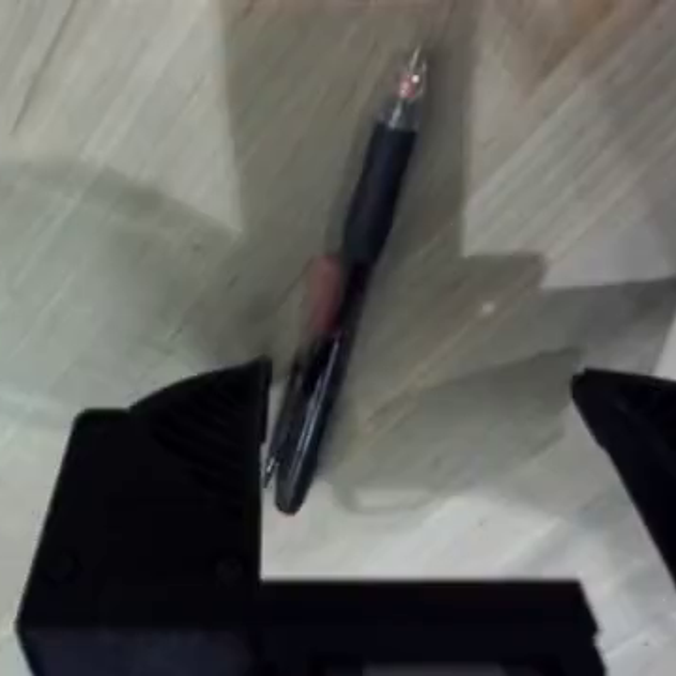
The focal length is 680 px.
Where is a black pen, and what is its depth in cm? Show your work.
Position in the image: (320, 359)
Opposite edges: (276, 505), (419, 48)
Apparent size = √((419 - 276)² + (505 - 48)²) = 479 px
Real size ≈ 13.9 cm
Depth = focal length × real size / apparent size = 680 × 13.9 / 479 = 19.7 cm
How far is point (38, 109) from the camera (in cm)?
15.7
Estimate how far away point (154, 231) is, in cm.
17.6
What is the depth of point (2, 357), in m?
0.190
